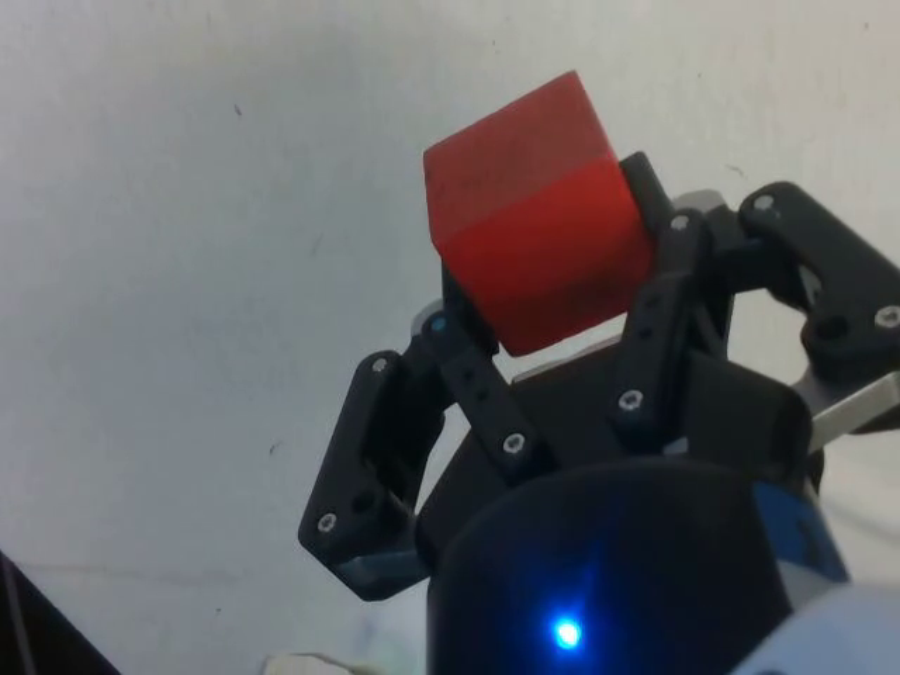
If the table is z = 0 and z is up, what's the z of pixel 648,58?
Approximately 0 mm

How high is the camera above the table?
Approximately 385 mm

